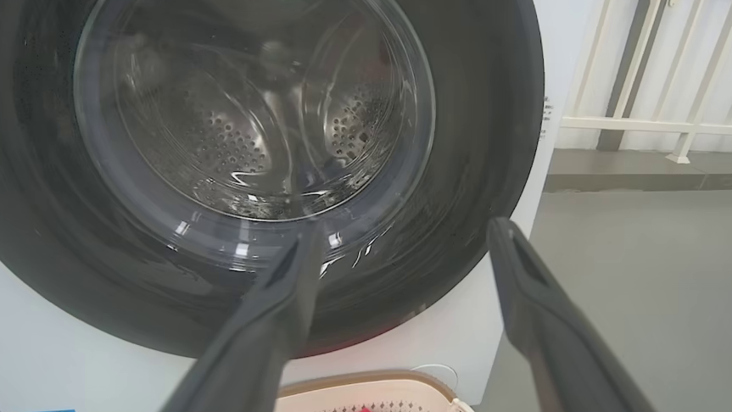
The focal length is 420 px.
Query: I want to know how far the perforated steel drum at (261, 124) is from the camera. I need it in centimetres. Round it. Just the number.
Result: 40
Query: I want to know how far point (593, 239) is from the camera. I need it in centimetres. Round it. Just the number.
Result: 109
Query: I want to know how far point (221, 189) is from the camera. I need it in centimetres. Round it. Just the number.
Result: 43
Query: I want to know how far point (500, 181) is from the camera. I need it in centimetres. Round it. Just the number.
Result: 38
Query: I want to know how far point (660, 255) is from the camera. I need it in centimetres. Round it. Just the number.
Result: 103
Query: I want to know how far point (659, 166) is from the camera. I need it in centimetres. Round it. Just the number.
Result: 145
